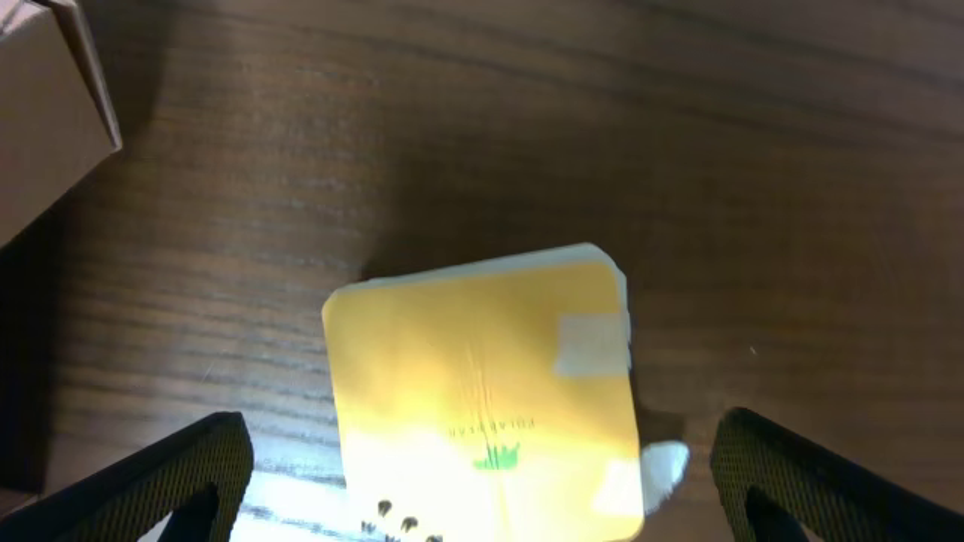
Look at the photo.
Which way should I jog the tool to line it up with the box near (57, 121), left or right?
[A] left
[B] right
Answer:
A
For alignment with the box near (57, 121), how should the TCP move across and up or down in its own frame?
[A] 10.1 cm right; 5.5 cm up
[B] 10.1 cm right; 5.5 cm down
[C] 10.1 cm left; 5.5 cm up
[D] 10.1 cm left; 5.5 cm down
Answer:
C
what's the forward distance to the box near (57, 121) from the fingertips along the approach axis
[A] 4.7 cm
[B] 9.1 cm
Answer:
A
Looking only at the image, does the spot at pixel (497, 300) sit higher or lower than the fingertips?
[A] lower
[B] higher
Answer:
B
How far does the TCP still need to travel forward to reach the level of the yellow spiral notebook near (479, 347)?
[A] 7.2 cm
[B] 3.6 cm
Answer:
B
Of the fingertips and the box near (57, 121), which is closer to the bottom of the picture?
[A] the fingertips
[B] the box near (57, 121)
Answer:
A
